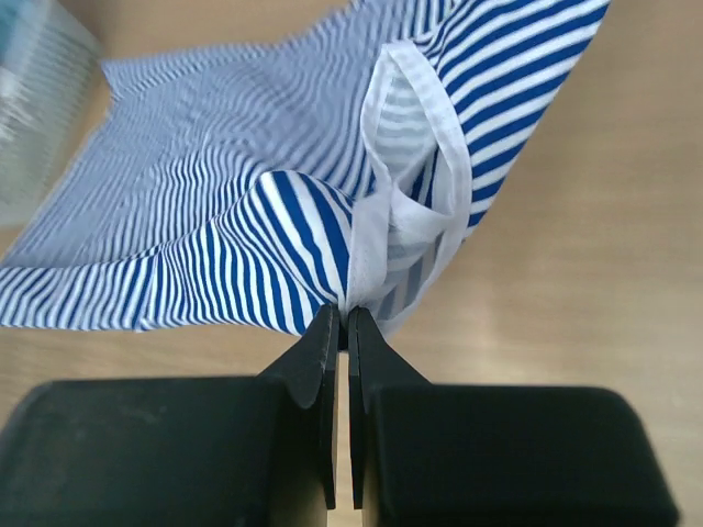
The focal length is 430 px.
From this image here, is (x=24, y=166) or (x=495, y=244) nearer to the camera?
(x=495, y=244)

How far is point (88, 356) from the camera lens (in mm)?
553

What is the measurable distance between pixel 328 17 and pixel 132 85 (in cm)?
27.6

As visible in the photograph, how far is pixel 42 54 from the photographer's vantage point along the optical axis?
19.51 inches

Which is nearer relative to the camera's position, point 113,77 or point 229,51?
point 229,51

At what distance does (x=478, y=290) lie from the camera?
1.165 ft

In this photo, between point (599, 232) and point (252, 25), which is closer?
point (599, 232)

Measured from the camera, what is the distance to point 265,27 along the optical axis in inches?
18.48

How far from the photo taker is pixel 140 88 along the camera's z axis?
0.526 metres

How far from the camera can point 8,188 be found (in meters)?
0.541

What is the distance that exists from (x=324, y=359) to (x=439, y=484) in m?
0.066

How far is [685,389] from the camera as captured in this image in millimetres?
292

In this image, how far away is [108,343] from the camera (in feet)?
1.769

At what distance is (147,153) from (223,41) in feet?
0.514

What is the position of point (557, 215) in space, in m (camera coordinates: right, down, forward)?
(0.159, -0.037, 0.334)

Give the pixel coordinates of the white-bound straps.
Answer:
[412,210]

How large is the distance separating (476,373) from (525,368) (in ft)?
0.127

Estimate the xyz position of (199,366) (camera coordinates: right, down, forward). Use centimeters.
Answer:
(-17.0, 11.4, 47.4)
